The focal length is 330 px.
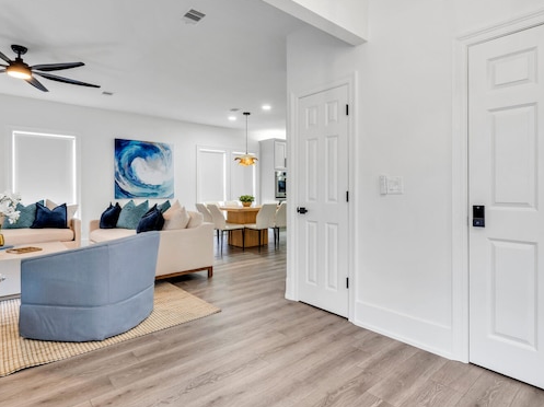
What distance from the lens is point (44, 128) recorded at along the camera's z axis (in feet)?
20.6

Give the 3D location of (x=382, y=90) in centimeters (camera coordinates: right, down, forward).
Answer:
(89, -91, 250)

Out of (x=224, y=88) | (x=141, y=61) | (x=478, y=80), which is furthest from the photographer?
(x=224, y=88)

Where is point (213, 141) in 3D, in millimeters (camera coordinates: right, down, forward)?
(-1492, -1632, 8539)

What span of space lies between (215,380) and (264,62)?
3.60 meters

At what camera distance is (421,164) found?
89.8 inches

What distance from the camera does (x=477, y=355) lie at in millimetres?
2079

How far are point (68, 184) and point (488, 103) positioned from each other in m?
7.15

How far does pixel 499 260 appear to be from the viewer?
1958mm

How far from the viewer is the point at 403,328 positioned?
245cm

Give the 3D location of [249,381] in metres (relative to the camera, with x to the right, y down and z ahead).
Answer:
(-0.13, 1.06, 2.03)

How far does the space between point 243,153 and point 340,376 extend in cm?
761

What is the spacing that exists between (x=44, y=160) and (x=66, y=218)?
1840mm

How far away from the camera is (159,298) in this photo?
3.56m

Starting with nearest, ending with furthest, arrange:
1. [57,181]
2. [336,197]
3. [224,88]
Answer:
1. [336,197]
2. [224,88]
3. [57,181]

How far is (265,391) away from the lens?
1934 mm

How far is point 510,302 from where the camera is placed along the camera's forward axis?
6.30ft

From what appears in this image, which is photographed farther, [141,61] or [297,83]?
[141,61]

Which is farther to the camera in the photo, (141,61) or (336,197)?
(141,61)

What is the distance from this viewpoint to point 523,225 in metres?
1.85

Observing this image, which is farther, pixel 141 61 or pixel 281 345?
pixel 141 61

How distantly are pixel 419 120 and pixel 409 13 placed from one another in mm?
825

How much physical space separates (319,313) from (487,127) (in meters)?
2.07
